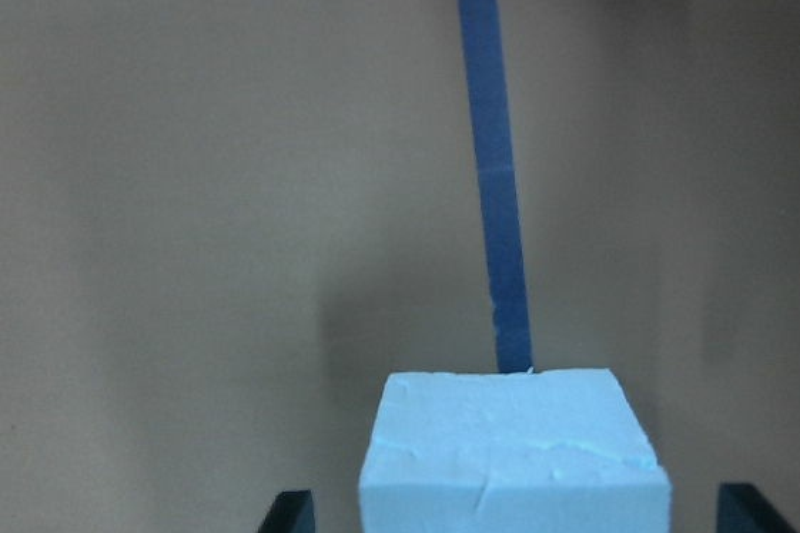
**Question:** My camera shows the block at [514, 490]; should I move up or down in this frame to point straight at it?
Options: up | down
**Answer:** up

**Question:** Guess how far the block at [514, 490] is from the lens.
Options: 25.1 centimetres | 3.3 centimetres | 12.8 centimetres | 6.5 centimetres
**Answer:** 12.8 centimetres

